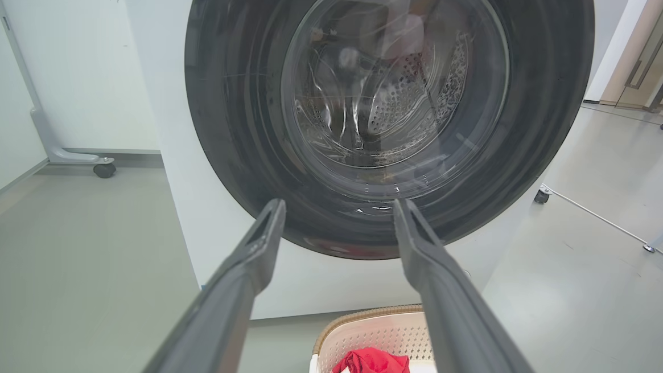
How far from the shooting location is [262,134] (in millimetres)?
350

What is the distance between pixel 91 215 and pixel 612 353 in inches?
56.70

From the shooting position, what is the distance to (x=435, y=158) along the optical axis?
1.472 feet

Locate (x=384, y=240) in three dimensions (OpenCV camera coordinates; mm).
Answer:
(86, 87, 441)

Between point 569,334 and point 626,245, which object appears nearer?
point 569,334

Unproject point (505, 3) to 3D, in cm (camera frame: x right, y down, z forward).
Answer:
(19.3, -20.3, 29.9)

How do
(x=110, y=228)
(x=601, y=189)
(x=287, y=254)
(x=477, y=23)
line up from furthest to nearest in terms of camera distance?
(x=601, y=189) > (x=110, y=228) > (x=287, y=254) > (x=477, y=23)

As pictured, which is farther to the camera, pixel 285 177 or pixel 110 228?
pixel 110 228

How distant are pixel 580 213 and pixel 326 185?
1286 millimetres

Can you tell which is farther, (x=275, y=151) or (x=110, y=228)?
(x=110, y=228)

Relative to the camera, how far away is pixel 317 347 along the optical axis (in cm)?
40.8

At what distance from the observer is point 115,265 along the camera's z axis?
663 millimetres

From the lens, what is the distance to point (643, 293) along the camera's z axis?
75.7 centimetres

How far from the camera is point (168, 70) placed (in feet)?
1.018

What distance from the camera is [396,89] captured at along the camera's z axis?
0.397m

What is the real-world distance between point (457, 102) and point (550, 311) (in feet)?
2.176

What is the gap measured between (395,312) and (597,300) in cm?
71.0

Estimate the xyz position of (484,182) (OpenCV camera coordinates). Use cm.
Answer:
(23.9, -0.6, 42.2)

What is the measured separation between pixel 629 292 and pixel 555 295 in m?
0.276

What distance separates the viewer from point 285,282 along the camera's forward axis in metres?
0.515

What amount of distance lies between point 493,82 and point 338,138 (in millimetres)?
228

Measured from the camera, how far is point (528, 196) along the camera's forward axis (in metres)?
0.470

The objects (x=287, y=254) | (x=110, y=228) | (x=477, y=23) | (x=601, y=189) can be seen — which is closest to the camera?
(x=477, y=23)
